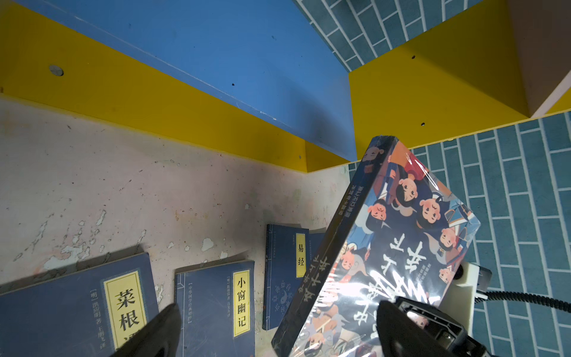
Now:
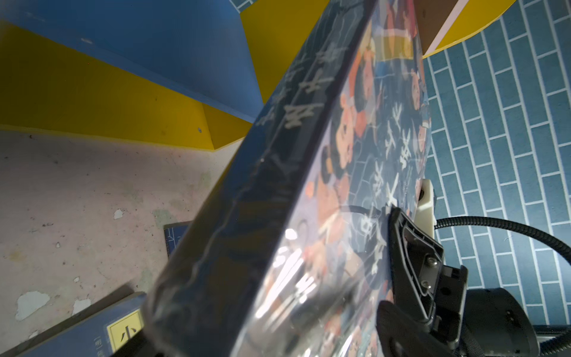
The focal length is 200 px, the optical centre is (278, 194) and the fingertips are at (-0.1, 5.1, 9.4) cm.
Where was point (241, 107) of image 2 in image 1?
[339, 148]
